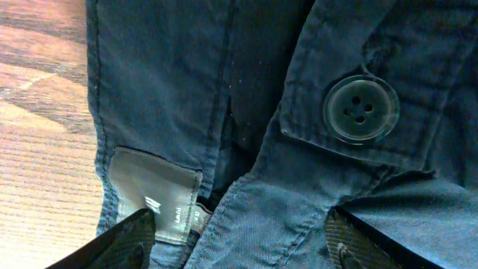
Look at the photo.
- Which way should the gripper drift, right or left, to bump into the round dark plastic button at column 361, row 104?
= right
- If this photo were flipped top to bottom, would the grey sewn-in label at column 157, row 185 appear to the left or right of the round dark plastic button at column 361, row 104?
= left
